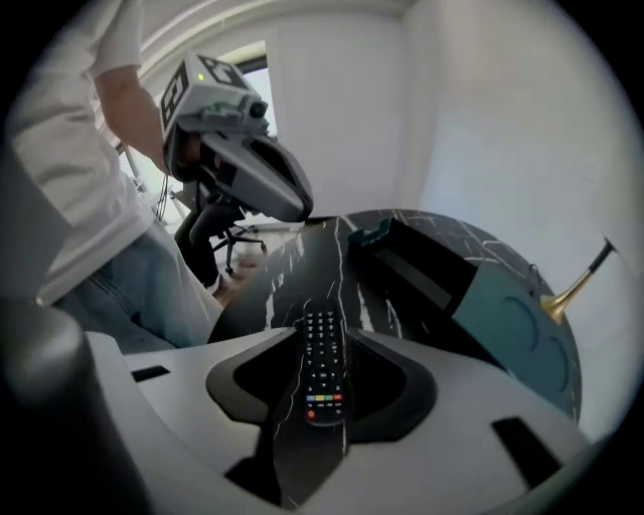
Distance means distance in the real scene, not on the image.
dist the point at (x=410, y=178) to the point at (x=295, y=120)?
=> Around 43.3 in.
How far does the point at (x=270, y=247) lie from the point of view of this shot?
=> Around 58.8 in.
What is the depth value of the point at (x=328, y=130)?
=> Around 43.8 in.
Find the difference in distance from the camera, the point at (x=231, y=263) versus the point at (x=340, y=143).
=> Around 8.1 in.
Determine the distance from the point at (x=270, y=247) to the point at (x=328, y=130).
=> Around 48.8 in.
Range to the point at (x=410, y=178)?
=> Around 42.5 in.
